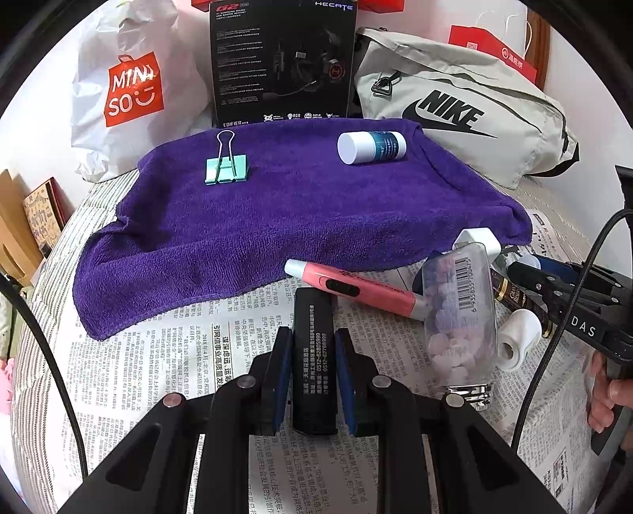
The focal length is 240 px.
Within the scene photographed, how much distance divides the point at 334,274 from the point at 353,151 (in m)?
0.161

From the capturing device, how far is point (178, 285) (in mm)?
124

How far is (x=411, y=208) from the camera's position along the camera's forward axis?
0.198 meters

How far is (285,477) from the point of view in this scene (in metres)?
0.080

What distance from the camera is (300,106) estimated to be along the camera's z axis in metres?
0.314

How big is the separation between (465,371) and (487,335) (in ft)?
0.063

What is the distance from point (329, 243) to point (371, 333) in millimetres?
56

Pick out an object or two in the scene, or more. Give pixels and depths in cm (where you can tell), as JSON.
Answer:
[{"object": "white cap", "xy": [518, 344]}, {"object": "purple towel", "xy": [276, 213], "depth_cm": 18.5}, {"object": "black lighter", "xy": [314, 356], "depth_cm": 11.1}, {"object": "pink pen", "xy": [351, 288], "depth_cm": 12.6}, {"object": "green binder clip", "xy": [225, 168], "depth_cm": 21.1}, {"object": "Miniso bag", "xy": [131, 91]}]

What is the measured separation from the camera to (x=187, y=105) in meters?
0.241

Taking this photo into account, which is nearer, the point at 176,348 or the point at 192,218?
the point at 176,348

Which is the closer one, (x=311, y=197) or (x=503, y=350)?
(x=503, y=350)

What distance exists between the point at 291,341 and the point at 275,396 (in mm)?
41

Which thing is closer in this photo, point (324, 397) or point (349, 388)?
point (349, 388)

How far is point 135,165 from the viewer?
0.256 m

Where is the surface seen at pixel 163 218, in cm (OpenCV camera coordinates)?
(-13.2, -4.9, 18.1)

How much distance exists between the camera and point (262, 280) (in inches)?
5.46

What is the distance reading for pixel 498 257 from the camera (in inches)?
6.87

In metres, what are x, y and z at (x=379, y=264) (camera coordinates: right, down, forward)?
(0.042, -0.007, 0.152)
